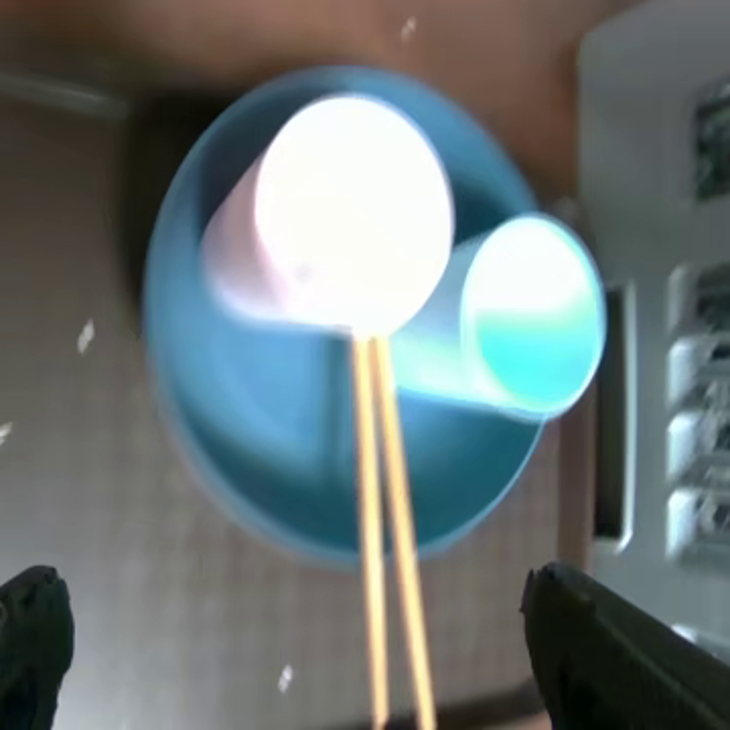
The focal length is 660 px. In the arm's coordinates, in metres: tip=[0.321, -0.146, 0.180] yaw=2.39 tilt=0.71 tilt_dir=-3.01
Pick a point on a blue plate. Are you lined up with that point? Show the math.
Blue plate: at (254, 382)
Going straight down, the gripper lands at: (59, 480)
Gap right in the picture: about 0.082 m
Gap up in the picture: about 0.041 m
Picture right, in the arm's axes = (cos(yaw), sin(yaw)) = (cos(2.39), sin(2.39)) = (-0.731, 0.683)
Picture up, in the arm's axes = (-sin(yaw), cos(yaw)) = (-0.683, -0.731)
Move = gap right * picture right + gap up * picture up = 0.082 * (-0.731, 0.683) + 0.041 * (-0.683, -0.731) = (-0.088, 0.026) m
Target = tip + move = (0.321, -0.146) + (-0.088, 0.026) = (0.233, -0.120) m
Length of the move = sqrt((-0.088)^2 + 0.026^2) = 0.092 m
Lined up (within 0.02 m)? 0.092 >= 0.02, so no
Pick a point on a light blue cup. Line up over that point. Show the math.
Light blue cup: at (528, 335)
Going straight down, the gripper lands at: (59, 480)
Gap right in the picture: about 0.186 m
Gap up in the picture: about 0.063 m
Picture right, in the arm's axes = (cos(yaw), sin(yaw)) = (cos(2.39), sin(2.39)) = (-0.731, 0.683)
Picture up, in the arm's axes = (-sin(yaw), cos(yaw)) = (-0.683, -0.731)
Move = gap right * picture right + gap up * picture up = 0.186 * (-0.731, 0.683) + 0.063 * (-0.683, -0.731) = (-0.179, 0.081) m
Target = tip + move = (0.321, -0.146) + (-0.179, 0.081) = (0.142, -0.065) m
Length of the move = sqrt((-0.179)^2 + 0.081^2) = 0.196 m
Lined up before moving (within 0.02 m)? 0.196 >= 0.02, so no
